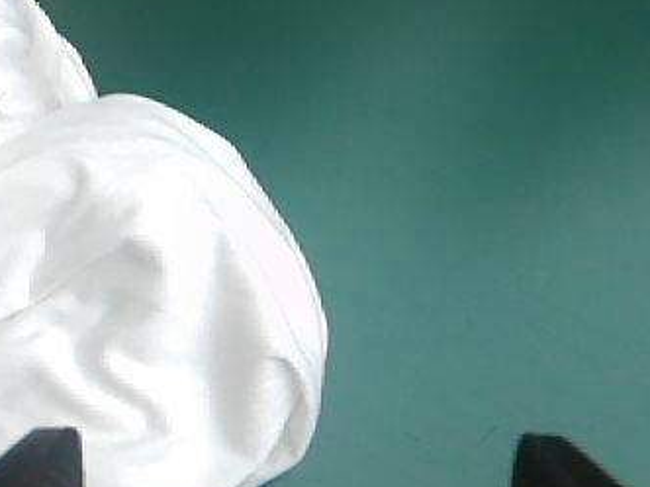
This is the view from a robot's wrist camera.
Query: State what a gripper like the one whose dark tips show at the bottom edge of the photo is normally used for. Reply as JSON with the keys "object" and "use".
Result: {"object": "gripper", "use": "grasping and moving objects"}
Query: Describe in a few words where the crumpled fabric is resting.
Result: On the flat surface
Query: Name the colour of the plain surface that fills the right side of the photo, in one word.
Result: Green
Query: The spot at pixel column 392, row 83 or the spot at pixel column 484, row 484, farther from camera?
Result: spot at pixel column 392, row 83
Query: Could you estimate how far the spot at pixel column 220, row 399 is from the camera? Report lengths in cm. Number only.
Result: 40.3
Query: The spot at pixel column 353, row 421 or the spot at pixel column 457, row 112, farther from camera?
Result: spot at pixel column 457, row 112
